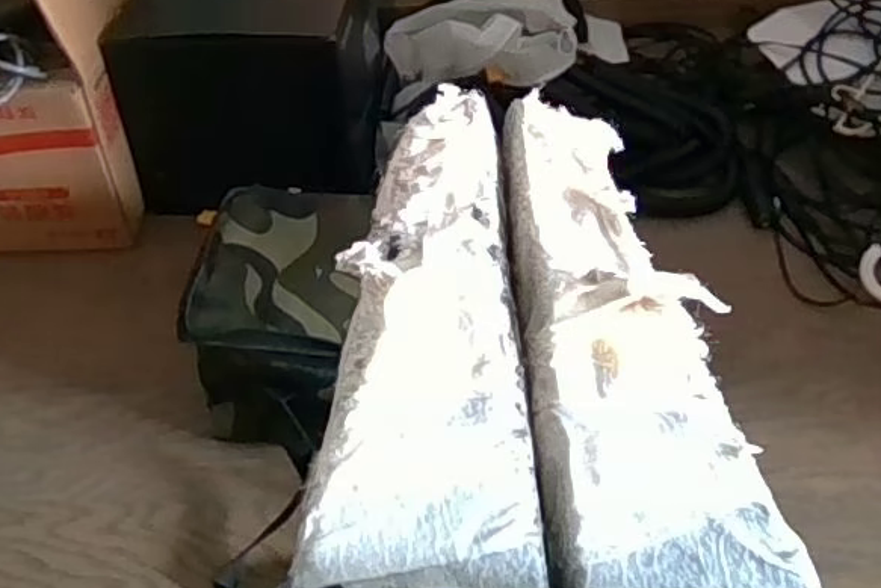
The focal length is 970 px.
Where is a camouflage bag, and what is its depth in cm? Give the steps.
Position in the image: (269, 300)
Edges: (235, 440), (296, 193)
Apparent size = √((296 − 235)² + (440 − 193)²) = 254 px
Real size ≈ 23.7 cm
Distance = focal length × real size ÷ apparent size = 970 × 23.7 ÷ 254 = 90.5 cm
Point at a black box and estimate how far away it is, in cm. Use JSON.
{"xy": [244, 38], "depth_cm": 100.8}
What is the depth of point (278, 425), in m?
0.877
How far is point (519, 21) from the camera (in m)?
1.199
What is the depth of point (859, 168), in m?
1.146
